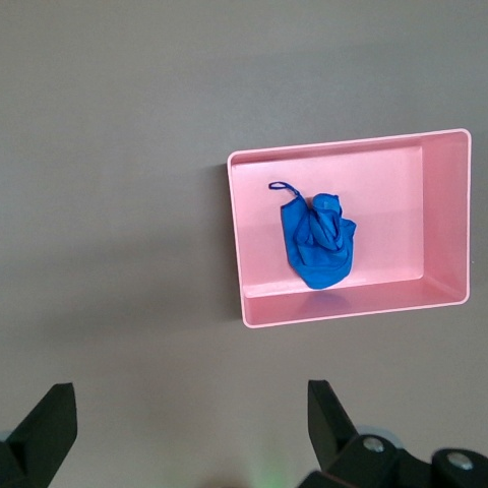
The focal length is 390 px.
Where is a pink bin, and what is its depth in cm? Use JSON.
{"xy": [402, 187], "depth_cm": 61.1}
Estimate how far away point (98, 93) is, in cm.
57.4
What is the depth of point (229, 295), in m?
0.64
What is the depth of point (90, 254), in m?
0.62
